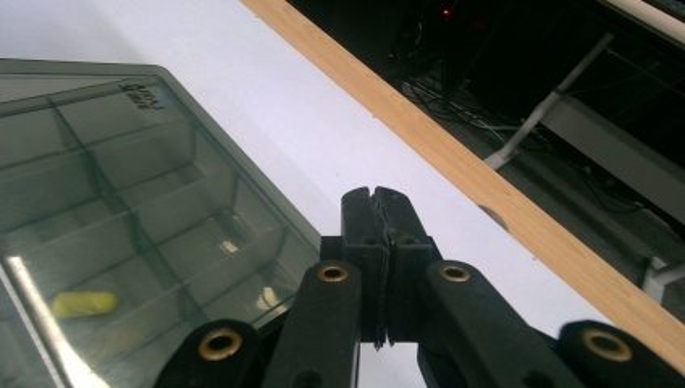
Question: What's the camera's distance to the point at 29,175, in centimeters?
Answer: 17.5 centimeters

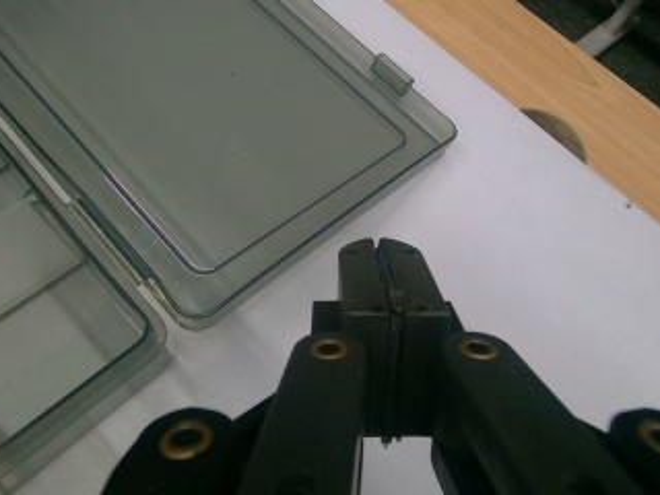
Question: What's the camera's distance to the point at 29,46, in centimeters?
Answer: 18.2 centimeters

